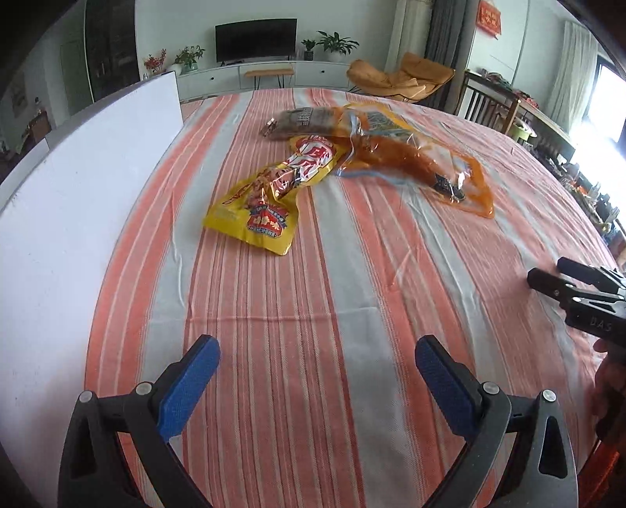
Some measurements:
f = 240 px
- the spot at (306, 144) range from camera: 7.8 in
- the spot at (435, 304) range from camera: 5.3 in
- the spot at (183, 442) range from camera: 3.1 in
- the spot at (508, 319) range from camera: 5.1 in
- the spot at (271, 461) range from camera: 3.2 in
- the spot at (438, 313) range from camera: 5.2 in
